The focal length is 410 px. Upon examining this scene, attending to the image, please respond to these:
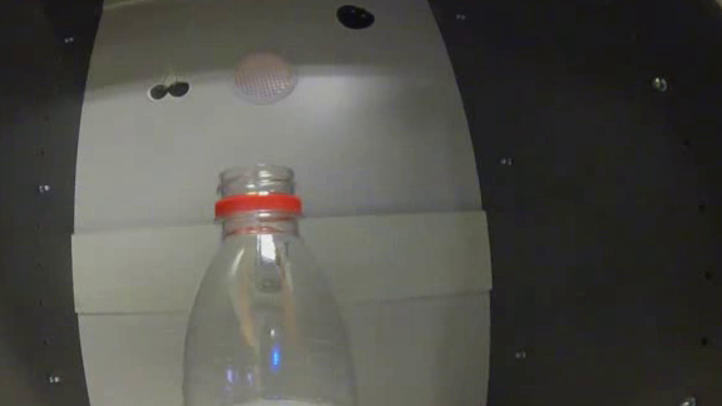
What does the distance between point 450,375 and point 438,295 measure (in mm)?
81

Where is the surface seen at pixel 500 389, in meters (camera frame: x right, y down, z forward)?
(0.125, 0.167, 0.288)

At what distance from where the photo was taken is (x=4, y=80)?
0.595 feet

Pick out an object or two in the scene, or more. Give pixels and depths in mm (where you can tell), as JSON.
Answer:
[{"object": "red ring", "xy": [257, 206]}, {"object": "light back panel", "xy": [275, 130], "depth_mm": 328}, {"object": "clear plastic bottle", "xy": [271, 394]}]

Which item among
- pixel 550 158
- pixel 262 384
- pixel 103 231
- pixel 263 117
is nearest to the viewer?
pixel 262 384

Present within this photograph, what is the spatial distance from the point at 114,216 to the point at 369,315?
0.745 ft

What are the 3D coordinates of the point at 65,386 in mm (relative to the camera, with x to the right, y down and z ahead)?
(-221, 155, 213)

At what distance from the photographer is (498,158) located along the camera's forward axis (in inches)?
12.34

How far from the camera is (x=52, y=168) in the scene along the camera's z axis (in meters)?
0.248

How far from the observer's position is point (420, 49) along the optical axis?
38.2 centimetres

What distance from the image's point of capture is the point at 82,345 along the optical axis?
0.816 feet

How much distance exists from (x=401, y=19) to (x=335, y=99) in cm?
14.5

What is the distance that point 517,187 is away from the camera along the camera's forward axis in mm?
287

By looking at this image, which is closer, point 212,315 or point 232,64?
point 212,315

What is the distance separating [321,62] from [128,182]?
0.696 feet

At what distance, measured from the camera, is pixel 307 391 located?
104 mm

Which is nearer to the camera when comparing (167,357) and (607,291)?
(607,291)

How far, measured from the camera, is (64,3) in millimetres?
253
